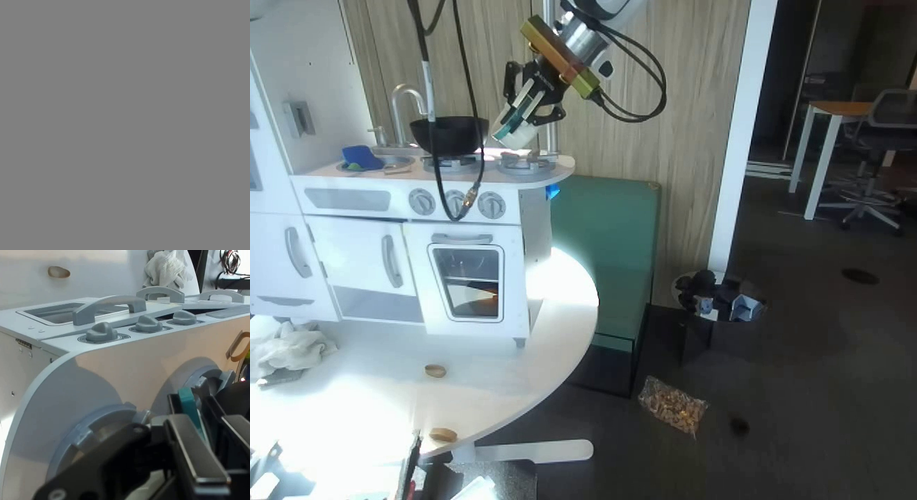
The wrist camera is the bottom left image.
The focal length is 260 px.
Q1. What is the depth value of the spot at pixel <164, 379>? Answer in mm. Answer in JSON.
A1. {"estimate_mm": 305}

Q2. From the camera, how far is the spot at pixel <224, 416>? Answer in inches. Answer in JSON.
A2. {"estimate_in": 5.2}

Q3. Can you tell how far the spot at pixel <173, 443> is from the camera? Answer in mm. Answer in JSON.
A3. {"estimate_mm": 109}

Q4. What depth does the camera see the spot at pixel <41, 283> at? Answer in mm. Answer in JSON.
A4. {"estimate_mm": 628}

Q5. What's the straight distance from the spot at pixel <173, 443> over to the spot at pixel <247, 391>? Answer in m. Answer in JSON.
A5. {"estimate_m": 0.220}

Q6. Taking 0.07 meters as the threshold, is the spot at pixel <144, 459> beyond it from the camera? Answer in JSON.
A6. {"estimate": true}

